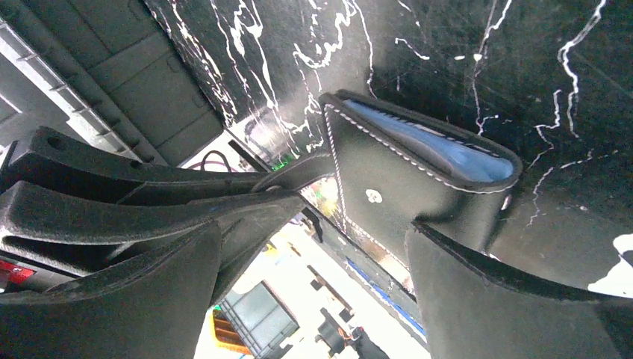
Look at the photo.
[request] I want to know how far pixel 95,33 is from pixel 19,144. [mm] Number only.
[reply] 233
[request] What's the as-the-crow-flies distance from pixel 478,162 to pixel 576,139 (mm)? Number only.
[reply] 25
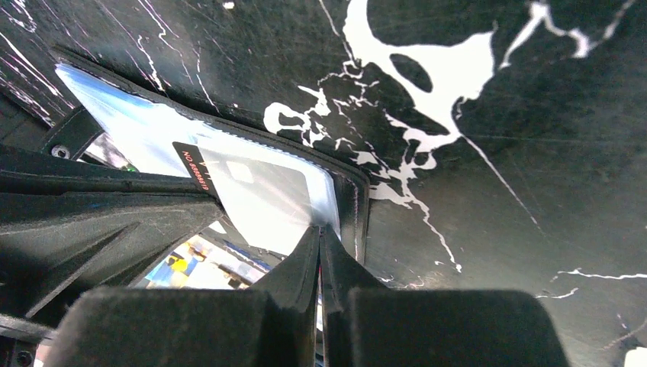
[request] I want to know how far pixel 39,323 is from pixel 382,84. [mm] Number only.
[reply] 150
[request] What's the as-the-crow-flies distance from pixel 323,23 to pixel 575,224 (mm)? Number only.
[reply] 69
